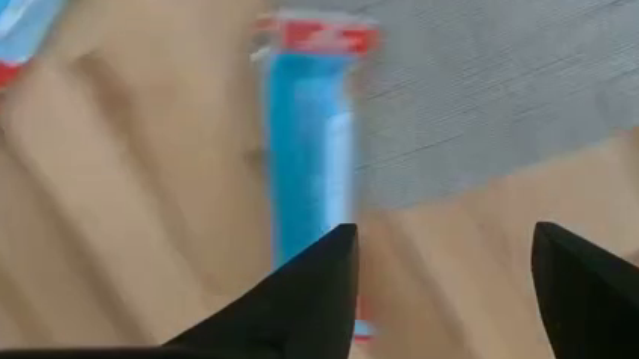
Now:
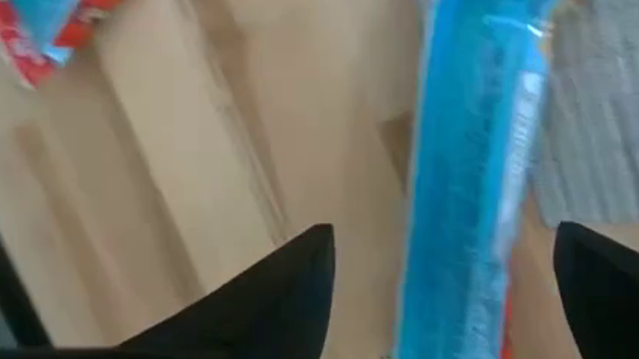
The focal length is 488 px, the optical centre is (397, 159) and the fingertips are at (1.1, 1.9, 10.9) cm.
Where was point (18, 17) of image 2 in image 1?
out of view
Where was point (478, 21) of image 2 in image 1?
[301, 79]
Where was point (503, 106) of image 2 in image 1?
[324, 138]
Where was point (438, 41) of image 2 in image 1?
[276, 94]
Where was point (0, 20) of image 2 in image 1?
out of view
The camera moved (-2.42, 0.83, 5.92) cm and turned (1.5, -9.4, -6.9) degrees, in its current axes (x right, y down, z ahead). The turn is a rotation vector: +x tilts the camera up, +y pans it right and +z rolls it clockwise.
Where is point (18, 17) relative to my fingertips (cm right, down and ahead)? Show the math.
Same point in image 1: out of view, so can't triangulate
Depth by eye ≈ 16.0 cm
Right of the camera ≈ -12.6 cm
Down from the camera ≈ -4.7 cm
Offset = (right, down, depth) - fingertips = (-12.6, -4.7, 16.0) - (1.1, 1.9, 10.9) = (-13.7, -6.6, 5.1) cm
Between the fingers? no
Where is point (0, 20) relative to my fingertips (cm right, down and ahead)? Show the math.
Same point in image 1: out of view, so can't triangulate
Depth by eye ≈ 16.2 cm
Right of the camera ≈ -13.4 cm
Down from the camera ≈ -4.7 cm
Offset = (right, down, depth) - fingertips = (-13.4, -4.7, 16.2) - (1.1, 1.9, 10.9) = (-14.5, -6.6, 5.3) cm
Between the fingers? no
